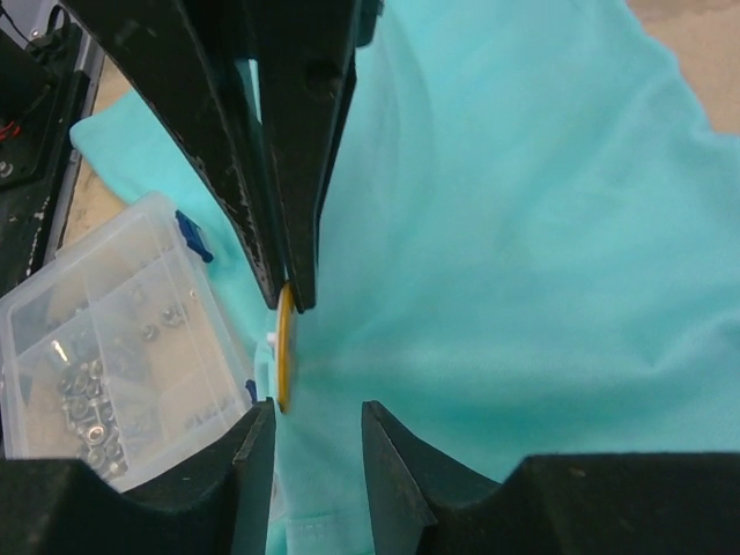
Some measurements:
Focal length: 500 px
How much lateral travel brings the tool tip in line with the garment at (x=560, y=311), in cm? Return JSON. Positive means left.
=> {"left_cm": -10.9}
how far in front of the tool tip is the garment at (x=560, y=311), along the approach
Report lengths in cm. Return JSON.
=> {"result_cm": 7.4}
